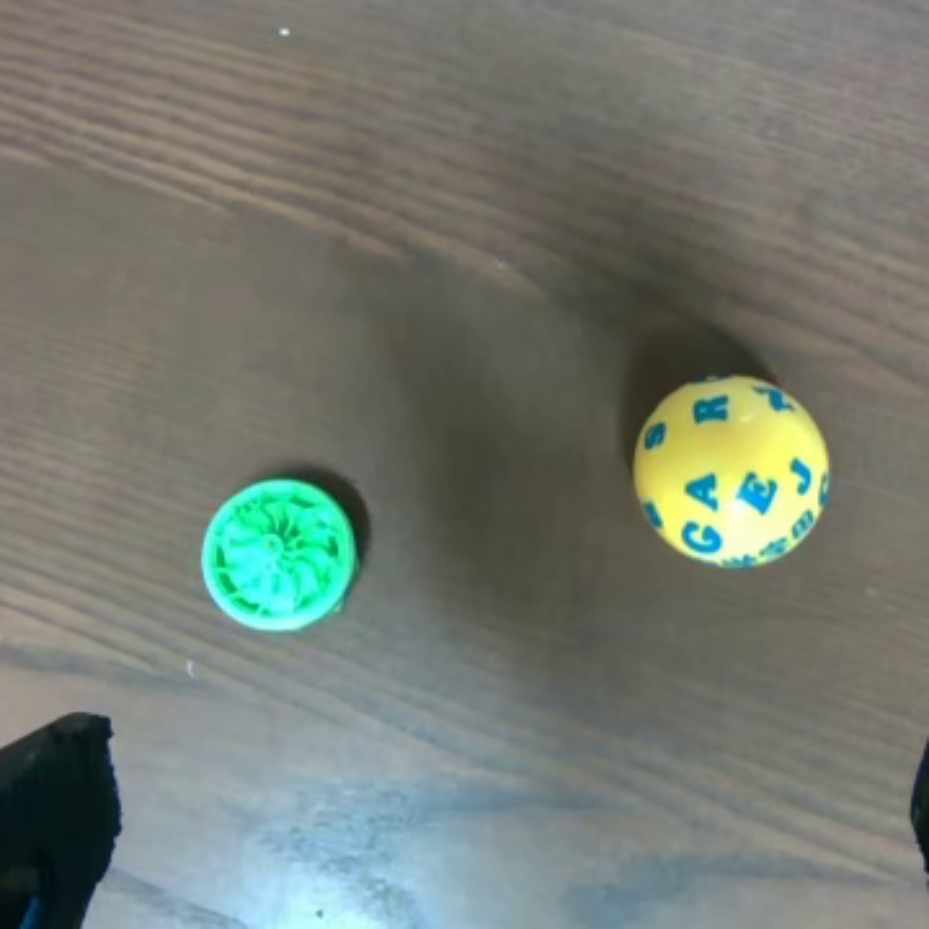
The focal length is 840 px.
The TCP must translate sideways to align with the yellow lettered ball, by 7.1 cm right.
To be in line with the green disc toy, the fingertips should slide 7.5 cm left.
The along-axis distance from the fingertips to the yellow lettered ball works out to 16.3 cm.
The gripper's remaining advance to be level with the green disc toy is 17.4 cm.
